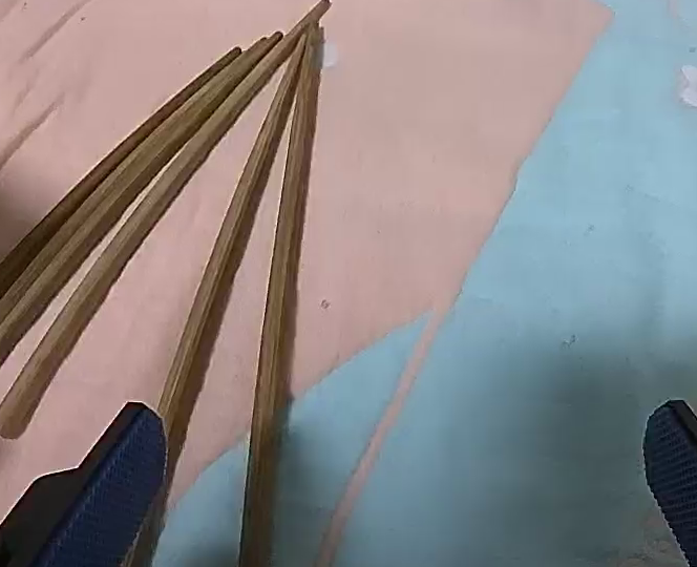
The depth at the point at (556, 359) is 0.169 m.
Of the point at (553, 248) and the point at (373, 91), the one with the larger depth is the point at (373, 91).
Between the point at (301, 364) and the point at (590, 471), the more distant from the lens is the point at (301, 364).
Seen from the camera, the point at (246, 359) lies at a depth of 0.180 m.
The distance from the camera to the point at (541, 296) is 0.183 m.
Measured point to point, the point at (556, 359) and the point at (373, 91) are 0.134 m apart.
